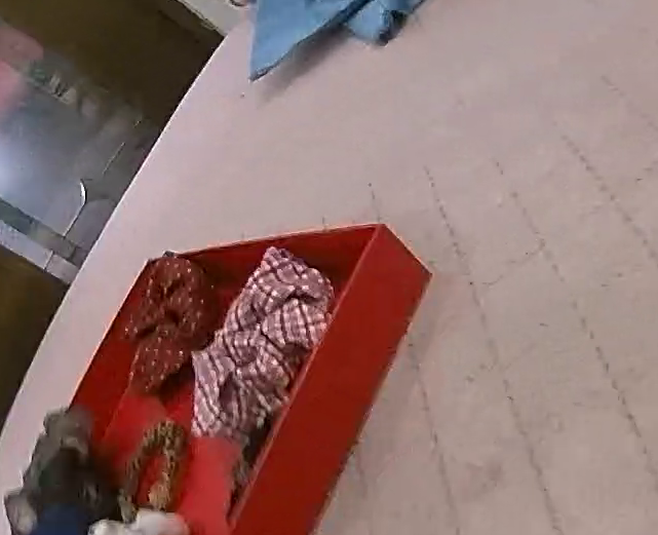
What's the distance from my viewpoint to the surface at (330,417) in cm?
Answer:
approximately 23.5 cm
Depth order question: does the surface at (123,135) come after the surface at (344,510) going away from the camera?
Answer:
yes
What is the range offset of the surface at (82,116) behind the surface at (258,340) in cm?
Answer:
approximately 85.3 cm
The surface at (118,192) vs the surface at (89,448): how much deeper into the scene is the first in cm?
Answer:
approximately 83.6 cm
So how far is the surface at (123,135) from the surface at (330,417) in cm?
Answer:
approximately 106.9 cm
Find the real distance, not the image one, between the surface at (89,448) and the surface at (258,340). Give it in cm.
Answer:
approximately 13.9 cm
